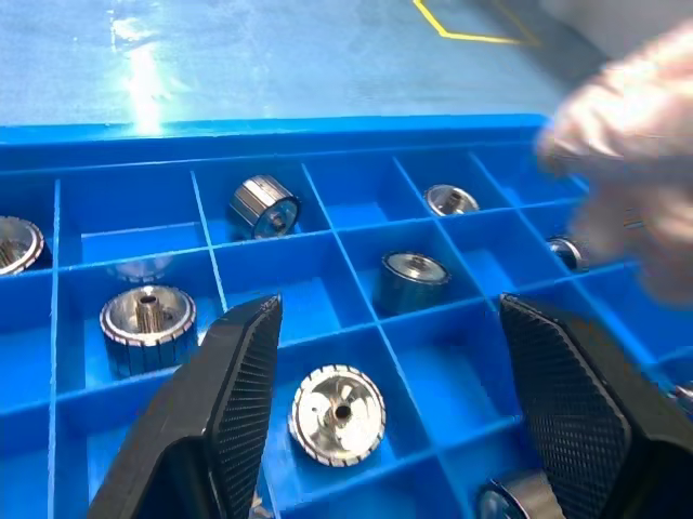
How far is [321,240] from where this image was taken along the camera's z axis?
202 mm

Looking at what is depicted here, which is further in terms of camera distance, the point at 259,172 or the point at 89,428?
the point at 259,172

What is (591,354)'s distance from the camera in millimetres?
71

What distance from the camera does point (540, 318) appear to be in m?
0.085

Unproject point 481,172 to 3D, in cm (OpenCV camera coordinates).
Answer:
(8.8, -5.4, 26.6)

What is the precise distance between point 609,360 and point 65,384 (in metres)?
0.156

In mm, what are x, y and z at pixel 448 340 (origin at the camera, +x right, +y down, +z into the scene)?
(54, 40, 211)

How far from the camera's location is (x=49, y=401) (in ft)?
0.423

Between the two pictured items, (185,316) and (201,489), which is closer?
(201,489)

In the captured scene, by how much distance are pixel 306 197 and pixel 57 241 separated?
110mm

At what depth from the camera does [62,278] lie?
0.160 m

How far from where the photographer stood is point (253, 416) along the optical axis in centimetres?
7.7

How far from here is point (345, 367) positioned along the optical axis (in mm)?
174

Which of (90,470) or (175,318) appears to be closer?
(90,470)

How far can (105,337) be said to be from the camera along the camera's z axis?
0.159 metres

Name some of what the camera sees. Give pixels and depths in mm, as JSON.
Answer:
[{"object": "roller", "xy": [339, 413], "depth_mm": 164}]

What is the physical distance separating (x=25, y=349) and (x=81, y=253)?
1.85 inches

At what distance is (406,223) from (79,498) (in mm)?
170
